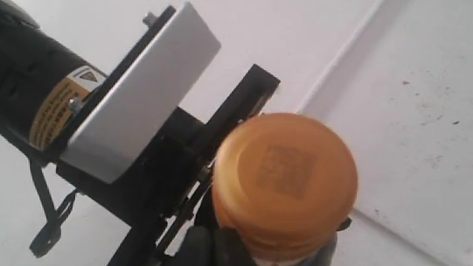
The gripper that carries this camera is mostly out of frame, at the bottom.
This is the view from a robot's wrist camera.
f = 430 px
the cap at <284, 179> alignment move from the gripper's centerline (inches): 0.9 right, then 0.9 up
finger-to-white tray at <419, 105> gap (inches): 13.5
